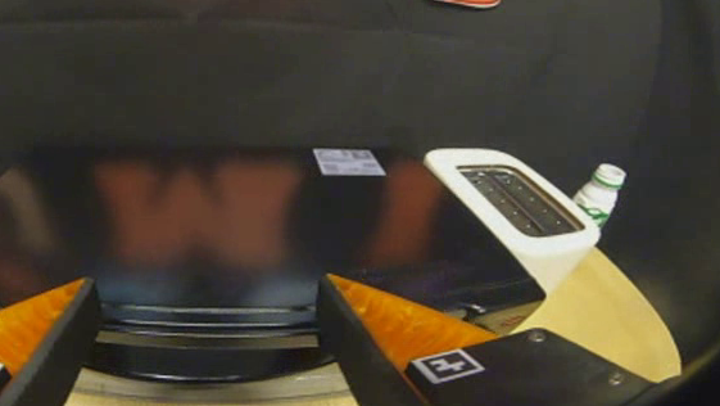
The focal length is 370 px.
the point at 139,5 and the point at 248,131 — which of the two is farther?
the point at 248,131

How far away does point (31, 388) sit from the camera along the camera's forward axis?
52 mm

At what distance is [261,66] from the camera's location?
0.539 m

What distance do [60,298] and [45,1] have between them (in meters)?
0.576

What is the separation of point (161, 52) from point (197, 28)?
74mm

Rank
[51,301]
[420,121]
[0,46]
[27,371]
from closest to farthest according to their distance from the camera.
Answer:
[27,371] < [51,301] < [0,46] < [420,121]

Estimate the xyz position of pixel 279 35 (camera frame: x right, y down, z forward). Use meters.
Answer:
(-0.119, -0.269, 0.523)

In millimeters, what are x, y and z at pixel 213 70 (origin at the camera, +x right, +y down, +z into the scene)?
(-239, -219, 513)

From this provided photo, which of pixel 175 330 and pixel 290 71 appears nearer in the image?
pixel 175 330

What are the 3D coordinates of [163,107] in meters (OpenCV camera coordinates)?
(-0.335, -0.164, 0.512)

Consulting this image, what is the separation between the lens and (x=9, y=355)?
56 mm

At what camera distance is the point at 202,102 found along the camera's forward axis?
53.4 cm

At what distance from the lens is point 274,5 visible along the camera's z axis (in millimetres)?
495

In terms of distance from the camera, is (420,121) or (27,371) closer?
(27,371)

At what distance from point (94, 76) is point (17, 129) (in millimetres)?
212

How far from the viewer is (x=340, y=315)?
138mm

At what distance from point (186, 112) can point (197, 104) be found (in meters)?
0.023

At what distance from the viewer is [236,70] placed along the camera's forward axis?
1.730 feet

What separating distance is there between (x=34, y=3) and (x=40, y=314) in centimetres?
59.9

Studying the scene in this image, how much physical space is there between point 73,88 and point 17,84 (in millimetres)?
124

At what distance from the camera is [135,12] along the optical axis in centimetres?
41.2

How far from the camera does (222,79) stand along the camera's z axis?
52.7 cm

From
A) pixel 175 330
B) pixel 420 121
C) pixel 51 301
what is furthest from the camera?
pixel 420 121
